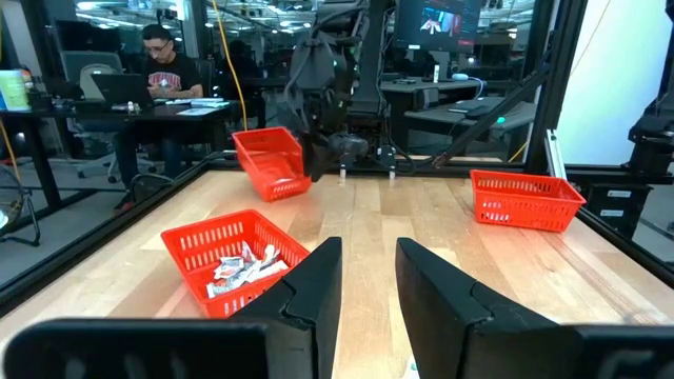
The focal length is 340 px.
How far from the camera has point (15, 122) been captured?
220.4cm

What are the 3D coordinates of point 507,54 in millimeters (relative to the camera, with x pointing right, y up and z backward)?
(1427, 1187, -2891)

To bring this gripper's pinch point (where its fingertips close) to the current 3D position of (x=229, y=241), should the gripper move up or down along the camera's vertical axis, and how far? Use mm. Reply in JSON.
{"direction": "down", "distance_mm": 42}

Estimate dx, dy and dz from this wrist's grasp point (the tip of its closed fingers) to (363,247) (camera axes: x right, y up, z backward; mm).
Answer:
(23, -57, -363)

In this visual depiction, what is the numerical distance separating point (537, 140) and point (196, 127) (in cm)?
192.1

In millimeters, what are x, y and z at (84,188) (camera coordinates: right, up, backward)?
(-2167, 35, -2867)

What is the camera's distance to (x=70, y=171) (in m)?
3.294

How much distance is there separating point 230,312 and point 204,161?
553 mm

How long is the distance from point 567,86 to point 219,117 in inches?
71.88

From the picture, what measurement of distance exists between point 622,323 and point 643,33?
646mm

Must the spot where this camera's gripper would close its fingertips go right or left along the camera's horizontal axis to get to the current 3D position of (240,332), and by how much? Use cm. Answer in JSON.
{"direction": "left", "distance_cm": 2.0}

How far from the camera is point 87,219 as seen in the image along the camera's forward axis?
7.759 ft

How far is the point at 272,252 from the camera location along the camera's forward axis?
15.10 inches

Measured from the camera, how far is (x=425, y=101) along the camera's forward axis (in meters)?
1.193

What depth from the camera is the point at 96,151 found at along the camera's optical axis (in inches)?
137.27

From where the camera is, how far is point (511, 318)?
0.193 feet

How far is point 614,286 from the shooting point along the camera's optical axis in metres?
0.399

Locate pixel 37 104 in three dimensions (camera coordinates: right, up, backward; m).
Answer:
(-1.807, 0.528, -2.016)

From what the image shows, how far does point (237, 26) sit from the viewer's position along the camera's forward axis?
10.736 feet

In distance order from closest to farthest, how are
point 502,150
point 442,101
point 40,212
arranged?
point 502,150 → point 442,101 → point 40,212

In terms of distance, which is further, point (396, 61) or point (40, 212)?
point (40, 212)

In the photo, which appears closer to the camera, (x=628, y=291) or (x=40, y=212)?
(x=628, y=291)

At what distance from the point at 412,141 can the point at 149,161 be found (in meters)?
2.333

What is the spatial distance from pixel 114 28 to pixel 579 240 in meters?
4.301

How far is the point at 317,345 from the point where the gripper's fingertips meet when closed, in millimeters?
53

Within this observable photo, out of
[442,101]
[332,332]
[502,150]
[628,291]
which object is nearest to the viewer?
[332,332]

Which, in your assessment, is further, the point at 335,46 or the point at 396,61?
the point at 396,61
